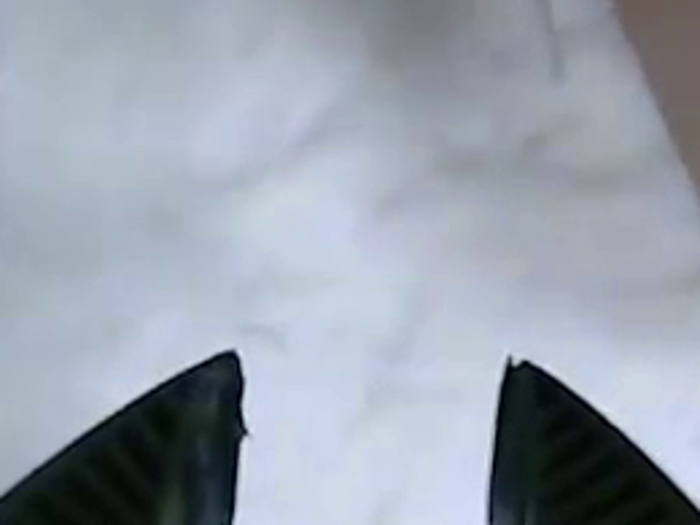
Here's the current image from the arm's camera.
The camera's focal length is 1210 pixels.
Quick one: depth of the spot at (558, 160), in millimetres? about 170 millimetres
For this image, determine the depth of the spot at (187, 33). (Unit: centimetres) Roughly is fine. about 16 centimetres
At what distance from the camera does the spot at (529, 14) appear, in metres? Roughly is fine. about 0.17 metres
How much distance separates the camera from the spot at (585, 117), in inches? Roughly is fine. about 7 inches
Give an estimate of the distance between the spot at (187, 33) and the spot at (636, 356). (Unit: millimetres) about 79 millimetres
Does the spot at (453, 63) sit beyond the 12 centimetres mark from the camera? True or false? true
